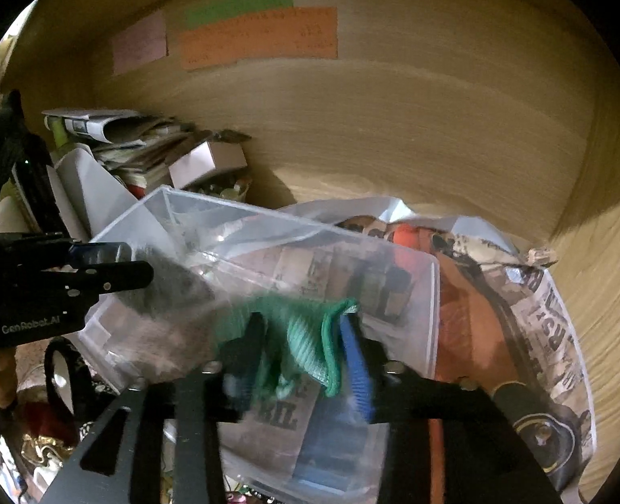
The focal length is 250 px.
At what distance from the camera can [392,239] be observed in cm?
30.7

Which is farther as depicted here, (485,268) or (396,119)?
(485,268)

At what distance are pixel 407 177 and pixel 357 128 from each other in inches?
3.08

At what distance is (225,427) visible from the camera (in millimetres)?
130

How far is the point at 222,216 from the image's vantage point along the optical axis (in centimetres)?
20.7

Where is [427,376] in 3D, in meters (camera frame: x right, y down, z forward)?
(0.056, 0.058, 0.097)

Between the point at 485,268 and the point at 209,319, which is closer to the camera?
the point at 209,319

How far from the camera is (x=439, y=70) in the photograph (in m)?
0.17

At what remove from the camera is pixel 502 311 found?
20.2cm

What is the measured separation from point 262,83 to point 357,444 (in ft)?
1.16

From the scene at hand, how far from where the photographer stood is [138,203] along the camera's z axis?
7.51 inches

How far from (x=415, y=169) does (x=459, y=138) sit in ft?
0.22

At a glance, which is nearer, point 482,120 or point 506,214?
point 482,120

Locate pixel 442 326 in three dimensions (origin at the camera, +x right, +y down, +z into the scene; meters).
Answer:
(0.120, 0.066, 0.195)

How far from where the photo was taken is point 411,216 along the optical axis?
0.915ft

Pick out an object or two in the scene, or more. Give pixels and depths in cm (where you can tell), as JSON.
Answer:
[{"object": "clear plastic bin", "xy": [431, 316]}, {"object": "green knit glove", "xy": [308, 336], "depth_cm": 11.6}]

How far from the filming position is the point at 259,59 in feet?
0.71

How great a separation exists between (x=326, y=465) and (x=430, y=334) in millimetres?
105
